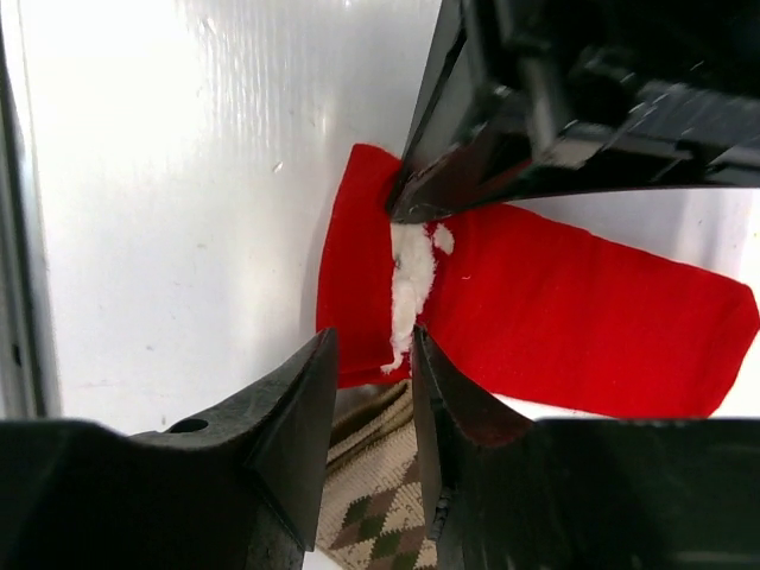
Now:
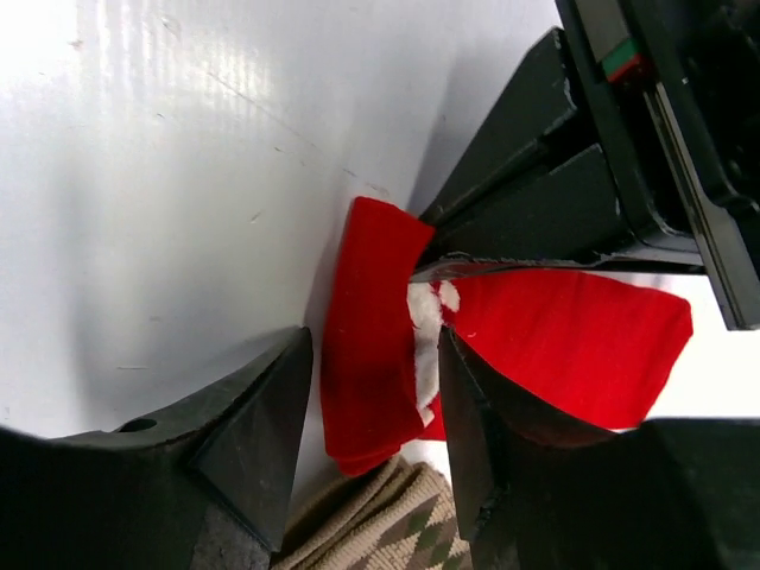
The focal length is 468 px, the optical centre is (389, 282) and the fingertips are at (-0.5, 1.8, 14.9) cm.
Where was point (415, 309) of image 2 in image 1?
[406, 248]
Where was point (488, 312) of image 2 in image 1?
[484, 258]
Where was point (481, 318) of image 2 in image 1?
[477, 263]
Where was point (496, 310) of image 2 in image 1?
[494, 257]
